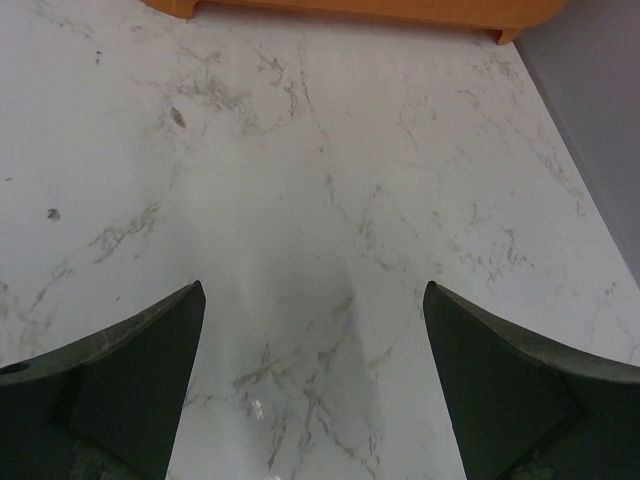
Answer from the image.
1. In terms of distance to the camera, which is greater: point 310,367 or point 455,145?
Point 455,145.
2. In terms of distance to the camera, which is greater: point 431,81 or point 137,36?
Point 431,81.
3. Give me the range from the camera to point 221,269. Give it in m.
~0.195 meters.
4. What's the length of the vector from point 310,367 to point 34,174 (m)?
~0.162 meters.
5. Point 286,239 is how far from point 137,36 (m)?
~0.149 meters.
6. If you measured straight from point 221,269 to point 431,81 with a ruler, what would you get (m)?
~0.202 meters.
